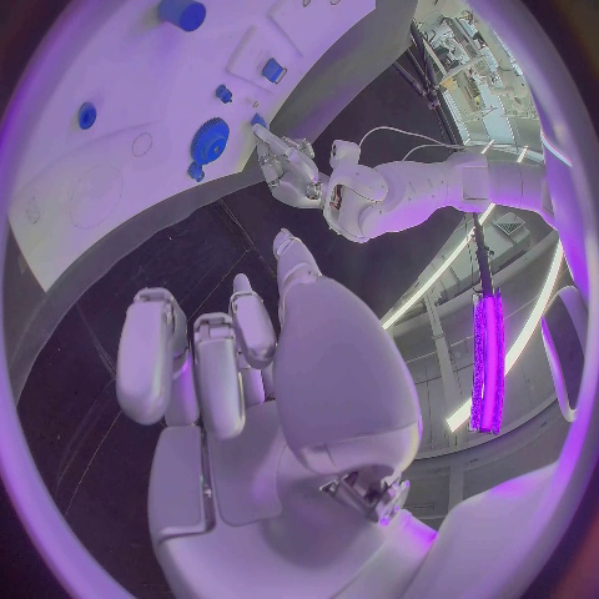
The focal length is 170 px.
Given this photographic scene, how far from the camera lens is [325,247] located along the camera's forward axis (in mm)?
1003

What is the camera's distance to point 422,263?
1076mm

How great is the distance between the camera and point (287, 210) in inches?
35.01

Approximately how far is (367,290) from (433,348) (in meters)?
2.156

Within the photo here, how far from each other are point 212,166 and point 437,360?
10.682ft

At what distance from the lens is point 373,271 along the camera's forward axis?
1.085 metres

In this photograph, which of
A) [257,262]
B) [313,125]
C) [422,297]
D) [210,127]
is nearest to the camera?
[210,127]

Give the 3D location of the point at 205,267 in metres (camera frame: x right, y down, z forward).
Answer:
(-0.422, -0.122, 0.733)

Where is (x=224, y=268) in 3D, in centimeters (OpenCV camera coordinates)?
(-35.4, -12.4, 80.5)

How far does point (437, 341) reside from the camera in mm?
1887

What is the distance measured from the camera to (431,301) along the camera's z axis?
223.2cm

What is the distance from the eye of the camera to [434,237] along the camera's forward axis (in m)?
0.996

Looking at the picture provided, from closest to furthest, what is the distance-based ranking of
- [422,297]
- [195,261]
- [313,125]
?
[313,125], [195,261], [422,297]

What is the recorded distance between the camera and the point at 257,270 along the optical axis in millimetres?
950

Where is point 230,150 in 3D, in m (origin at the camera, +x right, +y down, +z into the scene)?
(-0.115, -0.215, 0.246)

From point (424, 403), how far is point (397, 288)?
209.3cm

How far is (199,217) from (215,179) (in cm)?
53.4

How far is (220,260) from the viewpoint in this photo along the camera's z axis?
79.4 centimetres

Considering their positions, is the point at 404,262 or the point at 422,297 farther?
the point at 422,297

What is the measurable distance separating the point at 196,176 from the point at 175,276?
574mm

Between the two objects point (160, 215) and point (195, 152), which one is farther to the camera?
point (160, 215)

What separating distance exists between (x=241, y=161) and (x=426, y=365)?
3.215 meters

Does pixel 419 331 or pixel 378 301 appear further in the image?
pixel 419 331
